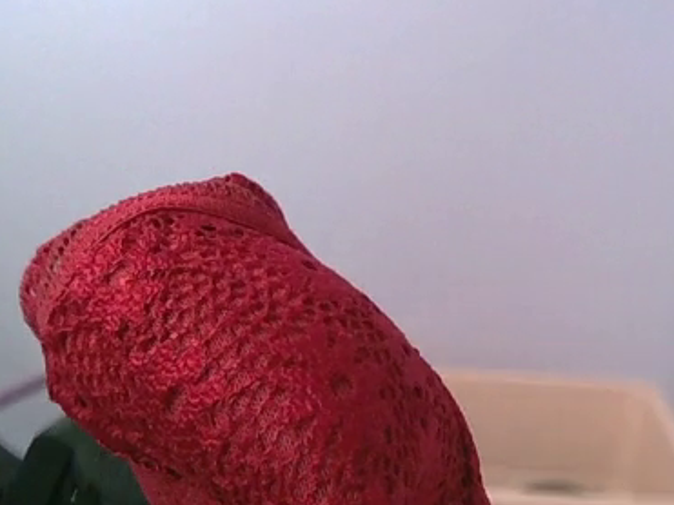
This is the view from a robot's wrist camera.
How far into the scene is the spot at pixel (462,68), counting from the camera in metres?
Answer:
0.671 metres.
How far into the scene is the spot at pixel (447,258), counting from the camera in metres?
Answer:
0.714 metres.
How far into the scene is the spot at pixel (446,349), counting from the camera in metres?
Answer:
0.737 metres.
